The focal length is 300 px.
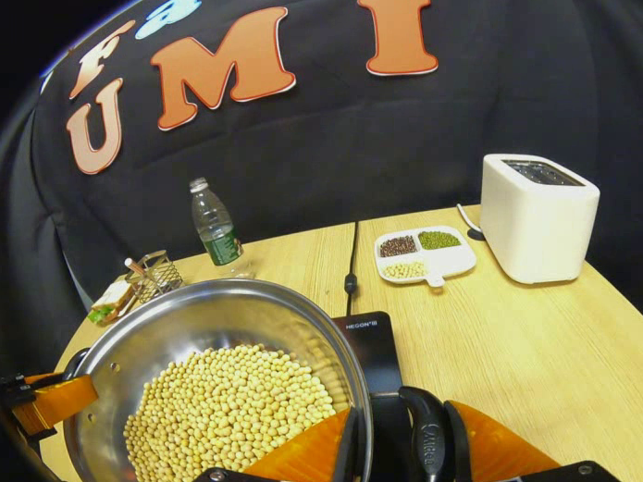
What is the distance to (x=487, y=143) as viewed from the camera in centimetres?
64.4

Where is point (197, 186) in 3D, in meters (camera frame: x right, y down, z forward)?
(-0.232, -0.117, 0.508)

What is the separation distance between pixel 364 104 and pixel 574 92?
58.7 centimetres

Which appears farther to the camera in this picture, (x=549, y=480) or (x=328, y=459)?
(x=328, y=459)

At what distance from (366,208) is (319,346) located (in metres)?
0.616

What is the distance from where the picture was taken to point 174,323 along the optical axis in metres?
0.265

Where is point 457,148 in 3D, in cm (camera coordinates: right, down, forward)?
(32.6, -27.9, 66.6)

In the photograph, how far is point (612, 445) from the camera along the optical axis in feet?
0.343

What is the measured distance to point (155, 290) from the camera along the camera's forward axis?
59.2 cm

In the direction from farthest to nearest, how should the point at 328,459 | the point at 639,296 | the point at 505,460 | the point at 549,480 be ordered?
the point at 639,296 → the point at 328,459 → the point at 505,460 → the point at 549,480

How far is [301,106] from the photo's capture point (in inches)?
26.01

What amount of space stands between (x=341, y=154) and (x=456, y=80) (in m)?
0.361

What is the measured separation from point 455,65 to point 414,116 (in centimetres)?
19.4

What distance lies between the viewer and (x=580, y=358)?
21.5cm

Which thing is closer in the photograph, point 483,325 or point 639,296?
point 483,325

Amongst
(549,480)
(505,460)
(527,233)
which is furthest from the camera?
(527,233)

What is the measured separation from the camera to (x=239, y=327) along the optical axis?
0.854 ft

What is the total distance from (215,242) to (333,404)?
0.434m

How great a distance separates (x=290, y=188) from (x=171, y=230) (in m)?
0.400

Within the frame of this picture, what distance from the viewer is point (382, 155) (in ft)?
2.305

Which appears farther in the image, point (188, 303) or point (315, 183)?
point (315, 183)

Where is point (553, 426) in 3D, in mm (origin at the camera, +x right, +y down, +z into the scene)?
(211, 199, 163)

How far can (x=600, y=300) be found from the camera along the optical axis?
0.893ft
